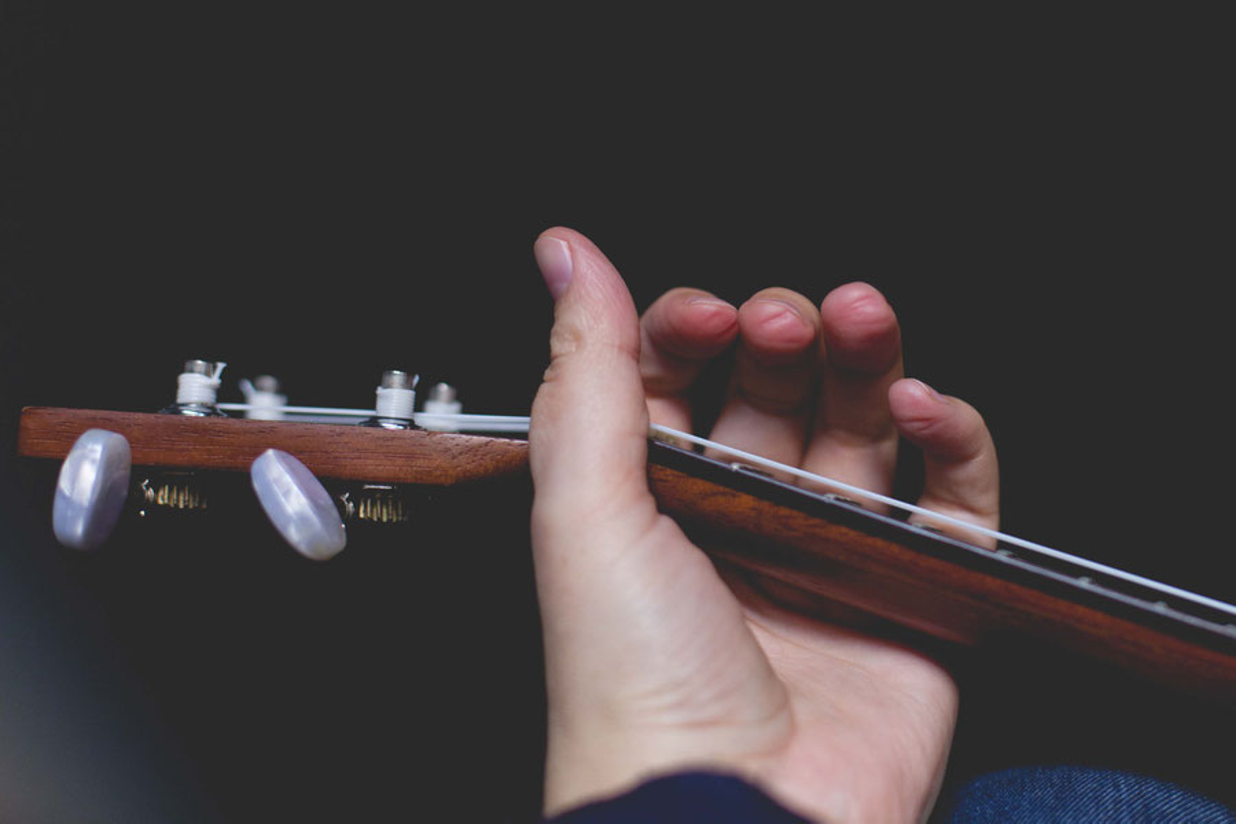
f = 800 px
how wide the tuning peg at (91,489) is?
1.1 centimeters.
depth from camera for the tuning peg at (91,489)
12.7 centimeters.
